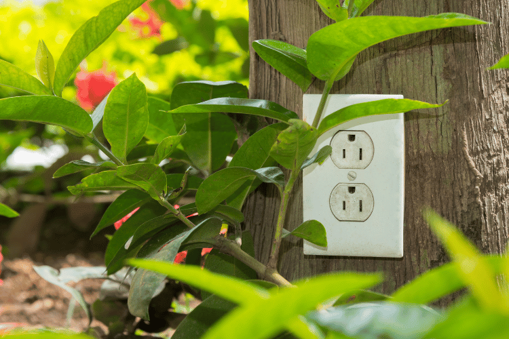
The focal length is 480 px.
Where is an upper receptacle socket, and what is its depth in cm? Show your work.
Location: (351, 149)
Endpoints: (330, 146), (374, 151)
Size in the image = sqrt((374 - 330)^2 + (151 - 146)^2) = 44 px
True size: about 3.3 cm
Depth = focal length * true size / size in the image = 480 * 3.3 / 44 = 36.0 cm
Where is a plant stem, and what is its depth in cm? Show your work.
Location: (281, 220)
Endpoints: (271, 267), (293, 169)
Size in the image = sqrt((293 - 271)^2 + (267 - 169)^2) = 100 px
True size: about 6.5 cm
Depth = focal length * true size / size in the image = 480 * 6.5 / 100 = 31.2 cm
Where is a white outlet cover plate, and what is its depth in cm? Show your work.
Location: (373, 177)
Endpoints: (355, 94), (361, 255)
Size in the image = sqrt((361 - 355)^2 + (255 - 94)^2) = 161 px
True size: about 12.0 cm
Depth = focal length * true size / size in the image = 480 * 12.0 / 161 = 35.8 cm
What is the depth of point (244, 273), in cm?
36.8
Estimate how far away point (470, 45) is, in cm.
34.9
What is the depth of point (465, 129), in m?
0.353
